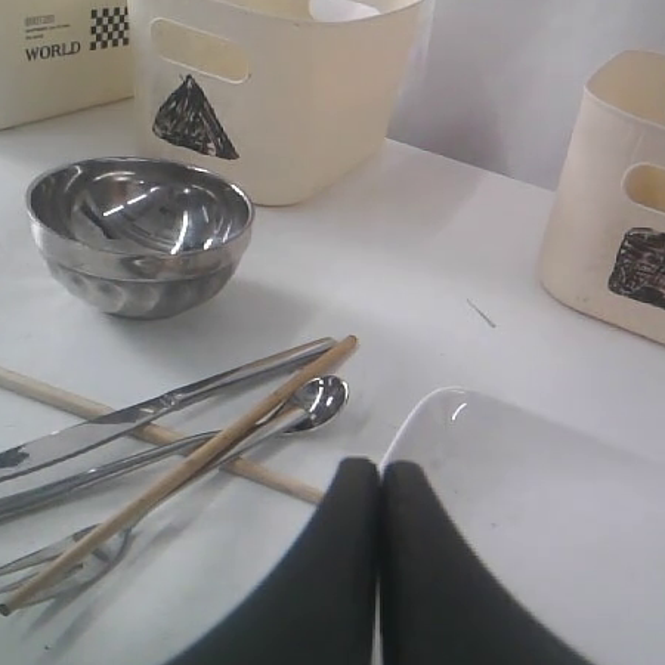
left or right the knife ... left
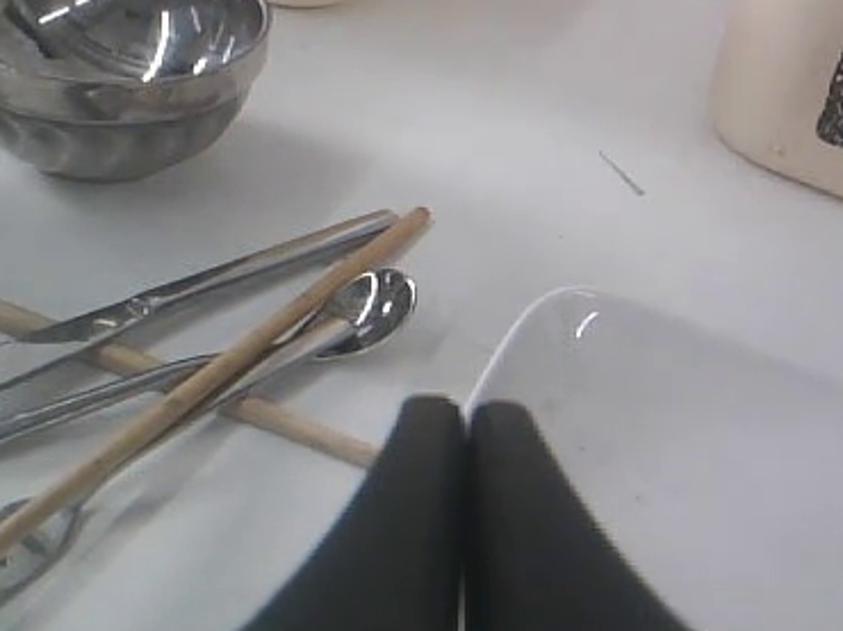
left or right the thin wooden chopstick @ (388, 244) ... left
